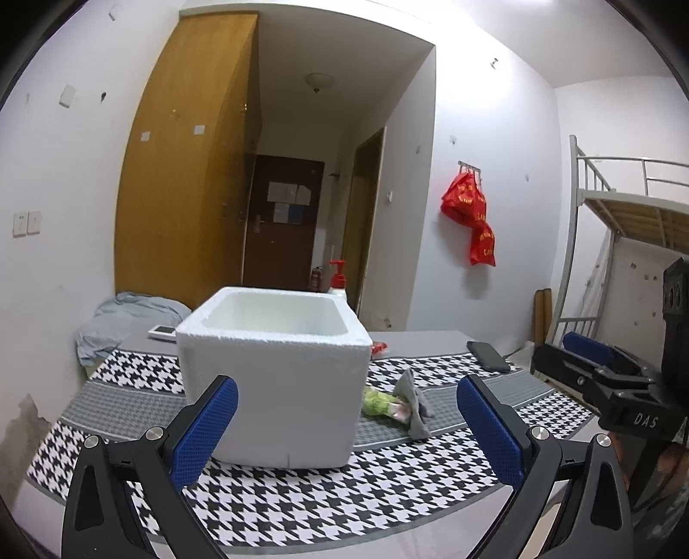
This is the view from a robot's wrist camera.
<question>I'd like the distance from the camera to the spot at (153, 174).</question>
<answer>About 3.5 ft.</answer>
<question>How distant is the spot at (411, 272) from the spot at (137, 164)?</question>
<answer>About 5.9 ft.</answer>
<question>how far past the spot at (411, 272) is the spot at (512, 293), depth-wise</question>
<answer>About 0.8 ft.</answer>
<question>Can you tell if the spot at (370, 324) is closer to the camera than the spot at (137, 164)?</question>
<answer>No.</answer>
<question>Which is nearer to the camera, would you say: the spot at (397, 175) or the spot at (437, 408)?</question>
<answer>The spot at (437, 408).</answer>
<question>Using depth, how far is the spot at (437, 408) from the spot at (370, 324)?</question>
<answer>About 5.9 ft.</answer>
